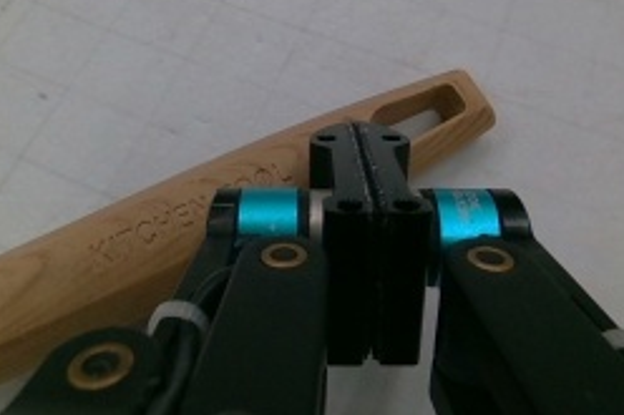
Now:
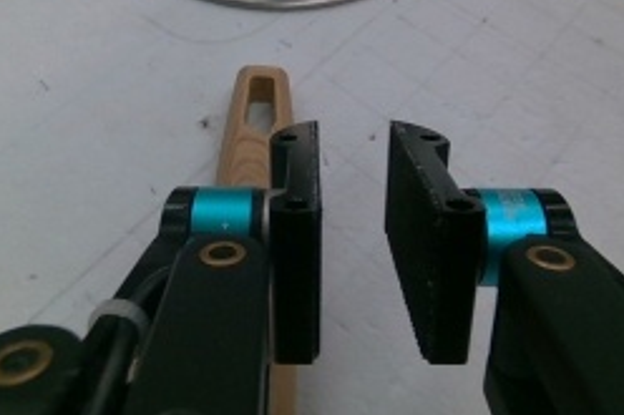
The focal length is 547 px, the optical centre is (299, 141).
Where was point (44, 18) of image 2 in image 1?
out of view
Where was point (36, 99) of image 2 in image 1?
out of view
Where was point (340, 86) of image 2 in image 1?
out of view
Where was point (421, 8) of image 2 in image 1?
out of view
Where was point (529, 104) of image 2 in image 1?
out of view
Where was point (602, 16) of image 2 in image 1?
out of view
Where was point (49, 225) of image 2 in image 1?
out of view
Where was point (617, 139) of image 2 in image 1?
out of view
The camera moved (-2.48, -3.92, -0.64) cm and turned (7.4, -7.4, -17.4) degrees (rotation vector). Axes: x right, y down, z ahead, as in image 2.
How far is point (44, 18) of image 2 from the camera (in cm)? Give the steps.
Match in image 1: out of view, so can't triangulate
Depth ~ 19.5 cm
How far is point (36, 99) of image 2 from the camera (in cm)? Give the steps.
Match in image 1: out of view, so can't triangulate
Depth ~ 17.5 cm
